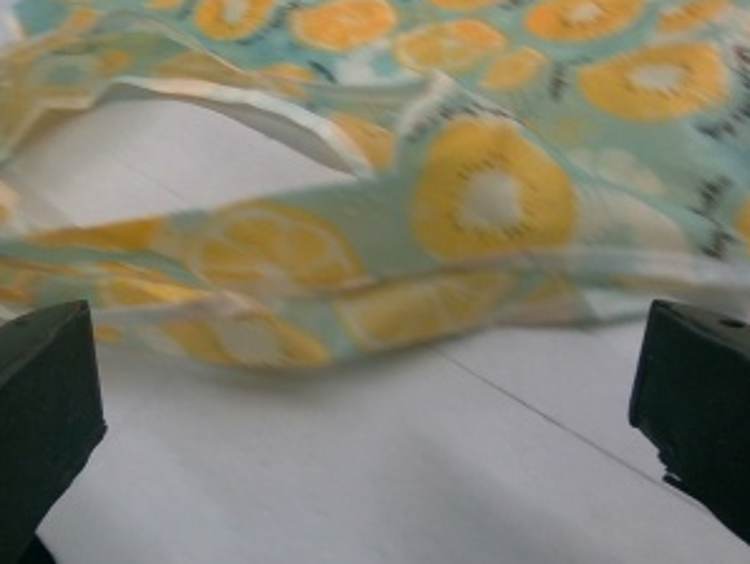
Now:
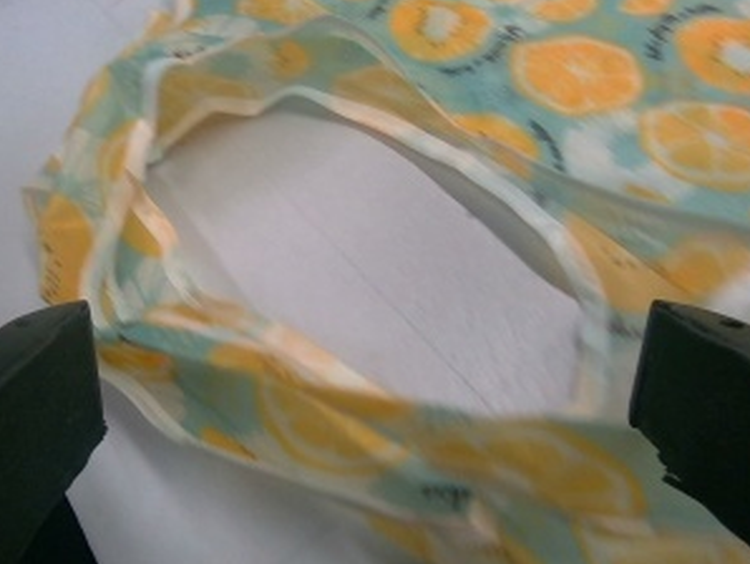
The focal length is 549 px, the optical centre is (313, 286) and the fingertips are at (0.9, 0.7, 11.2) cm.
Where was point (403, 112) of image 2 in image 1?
[207, 76]
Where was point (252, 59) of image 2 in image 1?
[81, 67]
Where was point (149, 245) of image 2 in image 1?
out of view
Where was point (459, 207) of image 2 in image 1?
[258, 134]
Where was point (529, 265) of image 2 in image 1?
[315, 160]
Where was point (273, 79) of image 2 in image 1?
[100, 78]
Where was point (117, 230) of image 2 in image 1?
out of view
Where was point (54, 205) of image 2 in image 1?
out of view
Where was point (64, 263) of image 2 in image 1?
out of view
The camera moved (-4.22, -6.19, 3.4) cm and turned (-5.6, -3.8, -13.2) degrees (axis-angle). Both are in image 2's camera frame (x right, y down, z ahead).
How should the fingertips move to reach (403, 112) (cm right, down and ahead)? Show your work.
Match in image 1: (207, 76)
Lens distortion: small
Without the rotation = (207, 76) rotated by (5.6, 3.8, 13.2) degrees = (299, -1)
Disparity in y = -1 - 112 = -113 px
Pixels from centre = -1 - 286 = -287 px
Depth = (focal length * move down - pixels from centre * move ahead) / disparity = (549 * (-6.19) - (-287) * 3.4) / (-113) = (-3398.31 - (-975.8)) / (-113) = -2422.51 / (-113) = 21.4 cm
Right of the camera = (x - centre x) * depth / focal length = (403 - 313) * 21.4 / 549 = 3.5 cm
Down from the camera = (y - centre y) * depth / focal length = (112 - 286) * 21.4 / 549 = -6.8 cm
From the fingertips = (right, down, depth) - fingertips = (3.5, -6.8, 21.4) - (0.9, 0.7, 11.2) = (2.6, -7.5, 10.2) cm
Between the fingers? no
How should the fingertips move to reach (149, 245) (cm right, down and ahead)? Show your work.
Match in image 1: out of view, so can't triangulate
Estimated depth ~ 17.9 cm
Right of the camera = (x - centre x) * depth / focal length = (149 - 313) * 17.9 / 549 = -5.3 cm
Down from the camera = (y - centre y) * depth / focal length = (245 - 286) * 17.9 / 549 = -1.3 cm
From the fingertips = (right, down, depth) - fingertips = (-5.3, -1.3, 17.9) - (0.9, 0.7, 11.2) = (-6.2, -2.0, 6.7) cm
Between the fingers? no
